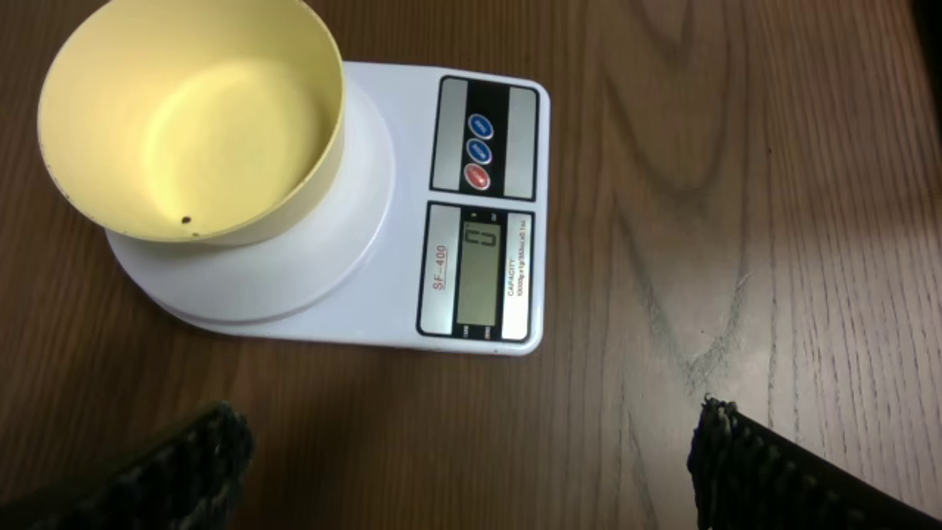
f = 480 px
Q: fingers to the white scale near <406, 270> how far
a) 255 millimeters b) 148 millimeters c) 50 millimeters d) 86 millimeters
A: b
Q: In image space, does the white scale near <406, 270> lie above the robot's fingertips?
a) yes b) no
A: a
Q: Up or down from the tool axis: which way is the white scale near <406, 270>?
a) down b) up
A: a
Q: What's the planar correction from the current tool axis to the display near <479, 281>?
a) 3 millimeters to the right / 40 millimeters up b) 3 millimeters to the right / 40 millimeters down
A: b
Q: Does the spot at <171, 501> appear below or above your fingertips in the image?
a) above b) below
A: b
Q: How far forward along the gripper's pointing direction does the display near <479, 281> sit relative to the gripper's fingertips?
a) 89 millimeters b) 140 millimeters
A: b
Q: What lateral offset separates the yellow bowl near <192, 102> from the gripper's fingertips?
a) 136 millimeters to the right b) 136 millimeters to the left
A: b
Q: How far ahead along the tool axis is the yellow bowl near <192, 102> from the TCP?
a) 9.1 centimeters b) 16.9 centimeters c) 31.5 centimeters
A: b
